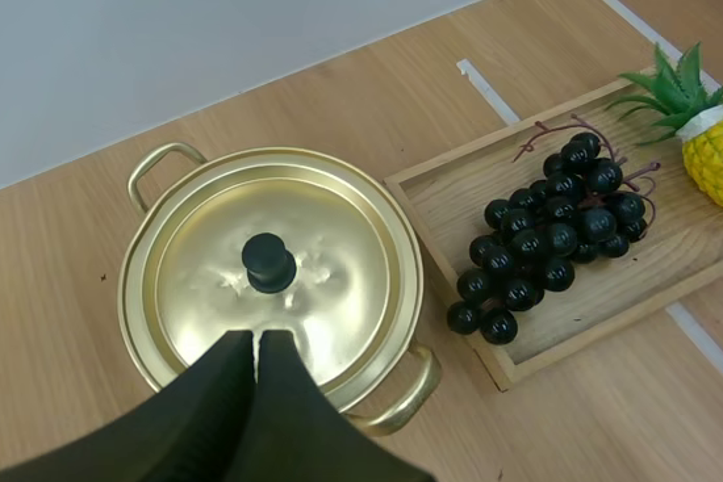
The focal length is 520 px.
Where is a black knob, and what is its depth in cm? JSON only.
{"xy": [267, 259], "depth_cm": 26.3}
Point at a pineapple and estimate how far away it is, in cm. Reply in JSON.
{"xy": [693, 113], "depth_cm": 34.6}
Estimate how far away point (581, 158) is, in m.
0.330
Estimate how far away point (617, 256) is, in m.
0.333
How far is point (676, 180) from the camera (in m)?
0.373
